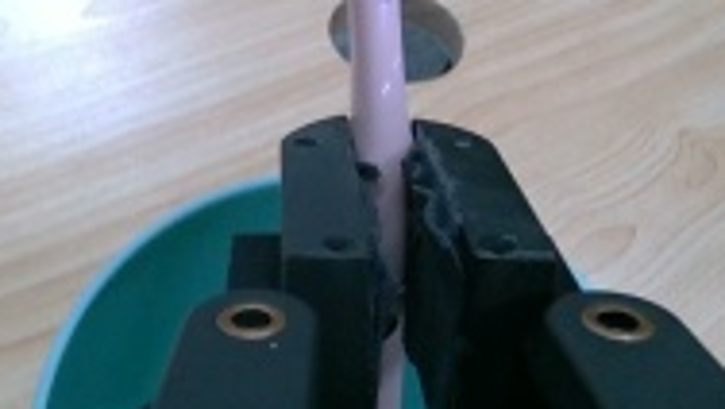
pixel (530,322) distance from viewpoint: 3.1 inches
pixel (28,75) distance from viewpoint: 10.9 inches
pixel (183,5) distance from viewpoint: 12.2 inches
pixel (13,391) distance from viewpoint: 8.3 inches
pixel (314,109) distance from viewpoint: 11.3 inches
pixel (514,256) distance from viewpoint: 3.1 inches
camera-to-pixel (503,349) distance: 3.2 inches
